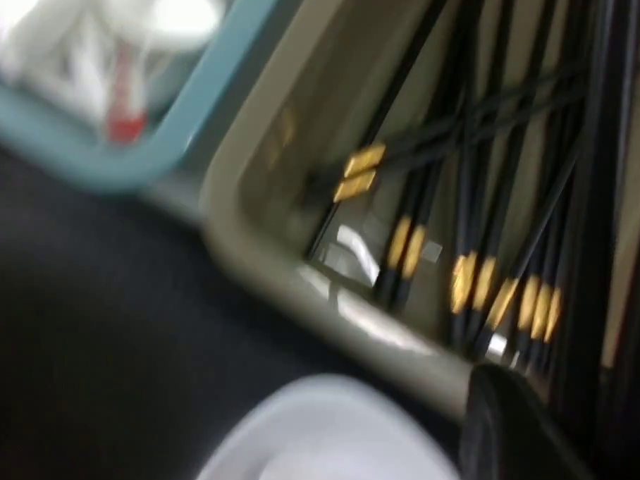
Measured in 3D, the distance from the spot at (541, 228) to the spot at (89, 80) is 9.3 inches.
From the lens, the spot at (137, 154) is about 9.9 inches away.
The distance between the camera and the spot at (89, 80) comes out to 11.7 inches.
